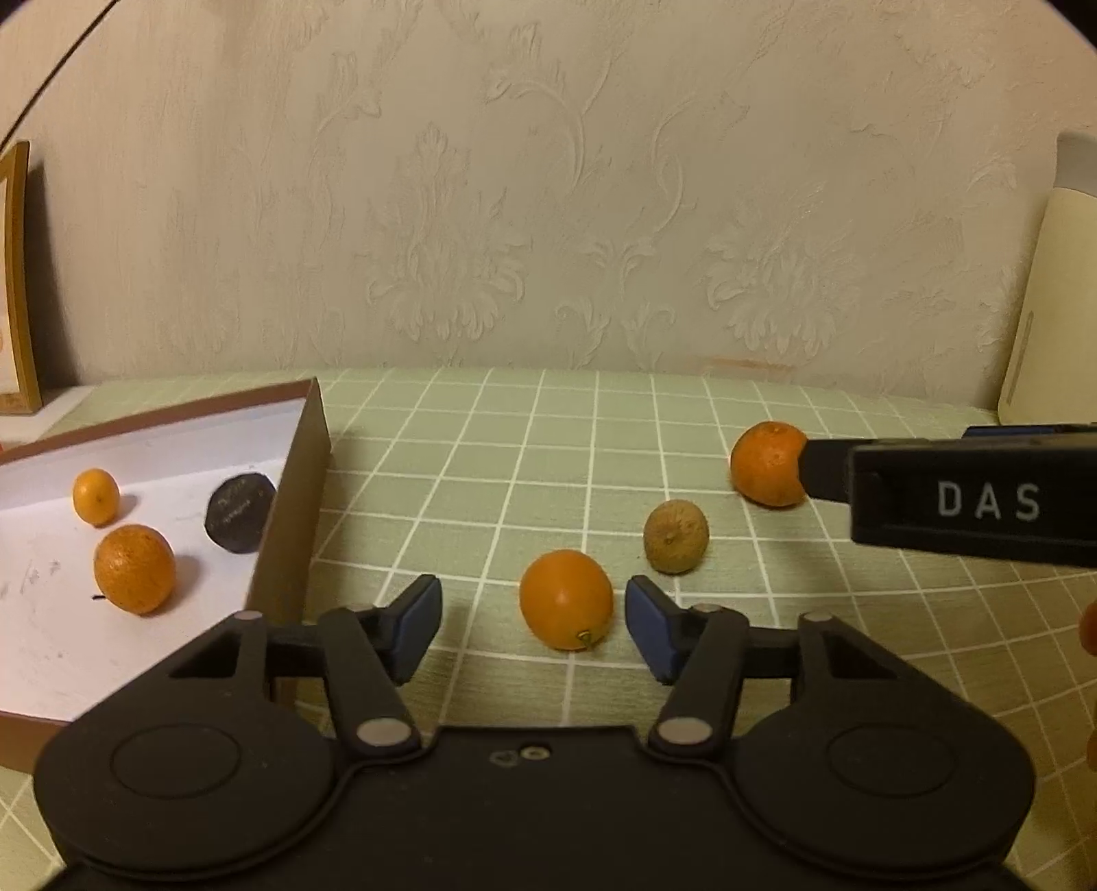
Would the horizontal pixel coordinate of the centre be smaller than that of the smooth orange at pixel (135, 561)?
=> no
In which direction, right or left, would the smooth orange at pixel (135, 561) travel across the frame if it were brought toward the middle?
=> right
